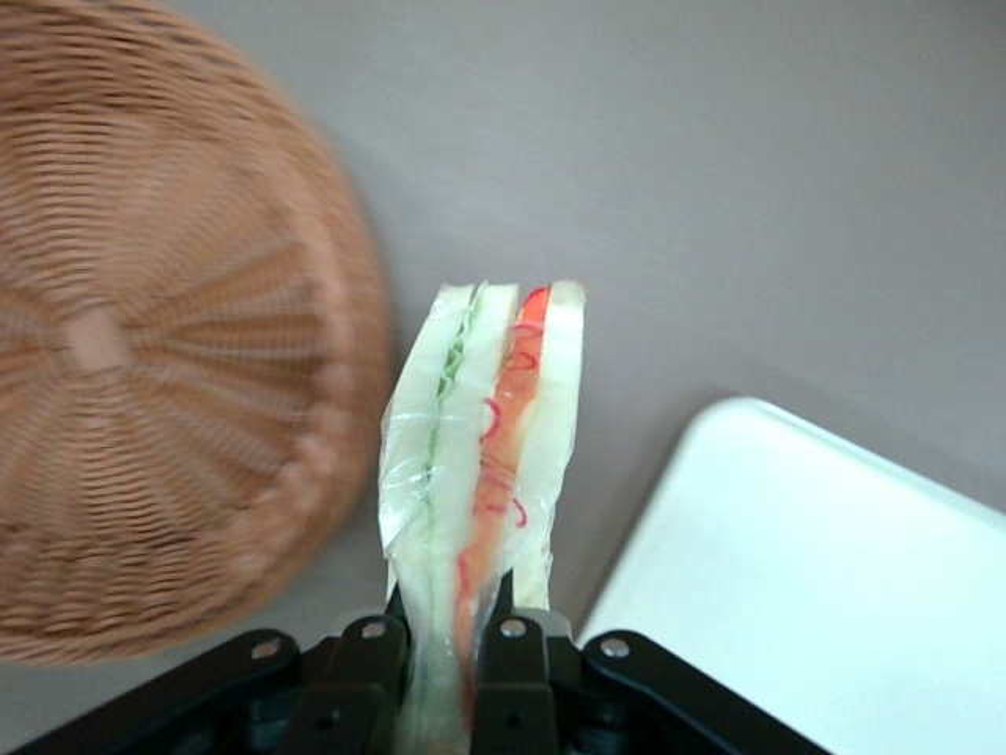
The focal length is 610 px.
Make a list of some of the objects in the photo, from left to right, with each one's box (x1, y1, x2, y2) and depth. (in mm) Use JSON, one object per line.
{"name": "brown wicker basket", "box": [0, 0, 390, 664], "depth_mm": 302}
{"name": "white plastic tray", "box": [582, 400, 1006, 755], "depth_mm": 347}

